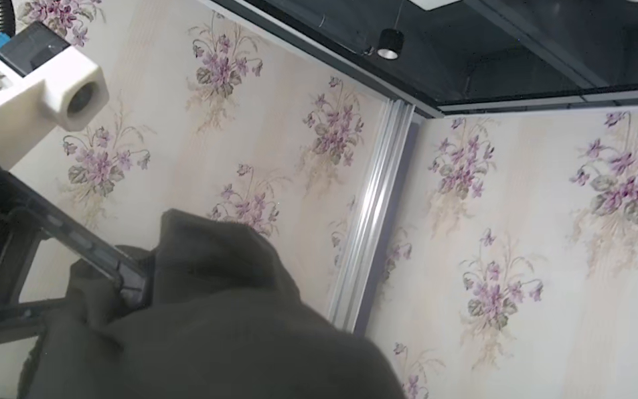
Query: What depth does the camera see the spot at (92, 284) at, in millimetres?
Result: 190 millimetres.
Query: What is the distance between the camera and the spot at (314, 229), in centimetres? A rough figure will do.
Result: 76 centimetres.
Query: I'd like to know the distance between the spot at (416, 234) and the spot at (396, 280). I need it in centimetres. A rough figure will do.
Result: 8 centimetres.
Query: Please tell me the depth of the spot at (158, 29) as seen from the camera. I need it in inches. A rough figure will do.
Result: 23 inches.
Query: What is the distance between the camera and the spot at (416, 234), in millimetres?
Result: 796 millimetres.
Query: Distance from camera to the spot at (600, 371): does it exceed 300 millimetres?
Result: Yes.
